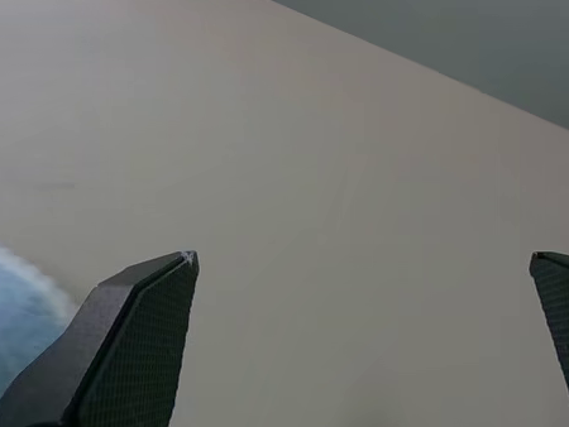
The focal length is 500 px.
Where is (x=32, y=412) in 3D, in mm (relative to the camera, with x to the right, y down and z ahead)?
(-29, 23, 58)

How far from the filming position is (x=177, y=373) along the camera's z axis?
90mm

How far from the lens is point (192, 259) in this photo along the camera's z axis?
0.103 meters

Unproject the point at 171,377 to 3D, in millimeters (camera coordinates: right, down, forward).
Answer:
(-19, 28, 87)

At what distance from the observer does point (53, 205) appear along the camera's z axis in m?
0.226

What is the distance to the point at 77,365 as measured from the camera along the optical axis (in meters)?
0.063

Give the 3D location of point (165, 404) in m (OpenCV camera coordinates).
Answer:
(-0.020, 0.032, 0.084)

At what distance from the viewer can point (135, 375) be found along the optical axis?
71 millimetres

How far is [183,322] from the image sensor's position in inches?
3.77

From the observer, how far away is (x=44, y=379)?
62 millimetres

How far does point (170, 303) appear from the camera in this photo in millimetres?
87

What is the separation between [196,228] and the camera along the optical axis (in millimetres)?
237
